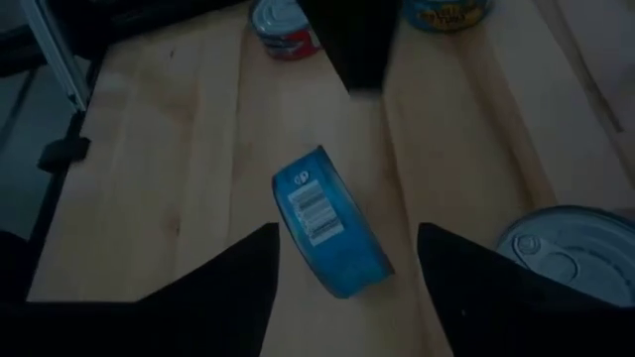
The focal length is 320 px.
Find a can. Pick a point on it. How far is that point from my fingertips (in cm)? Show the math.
Where the fingertips would meet: at (349, 235), depth ≈ 10.9 cm
Can: at (329, 238), depth ≈ 14.8 cm
Ahead = object depth - fingertip depth = 14.8 - 10.9 = 3.9 cm
Right of the fingertips ≈ -0.5 cm
Down from the fingertips ≈ 0.8 cm
Straight-line distance = √(ahead² + right² + down²) = √(3.9² + (-0.5)² + 0.8²) = 4.0 cm
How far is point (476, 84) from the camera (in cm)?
25.1
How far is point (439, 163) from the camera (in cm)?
23.3
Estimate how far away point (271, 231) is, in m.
0.095
